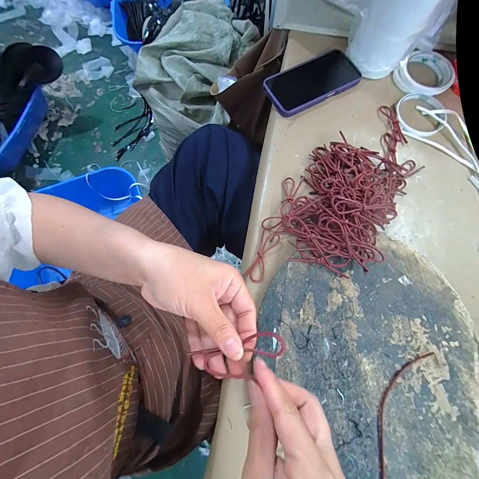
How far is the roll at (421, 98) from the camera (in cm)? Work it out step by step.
Endpoints: (395, 108), (442, 108)
Physical size ≈ 8.1 cm
Size in pixels = 442 - 395 = 47 px
Focal length ≈ 220 px
Depth = focal length * physical size / size in pixels = 220 * 8.1 / 47 = 37.9 cm
